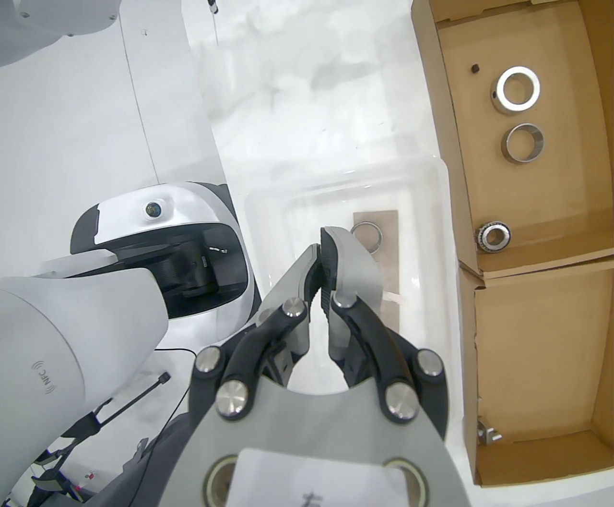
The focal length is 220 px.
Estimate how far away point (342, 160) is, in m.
0.299
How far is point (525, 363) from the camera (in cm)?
31.5
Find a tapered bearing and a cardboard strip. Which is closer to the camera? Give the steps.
Tapered bearing: at (494, 237), depth ≈ 28.6 cm
Cardboard strip: at (390, 288), depth ≈ 32.4 cm
Compare the depths: 28.6 < 32.4
Answer: tapered bearing
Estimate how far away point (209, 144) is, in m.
0.958
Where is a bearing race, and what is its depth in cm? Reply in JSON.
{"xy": [525, 142], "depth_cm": 26.2}
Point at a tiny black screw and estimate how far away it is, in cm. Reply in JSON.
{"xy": [475, 68], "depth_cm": 25.1}
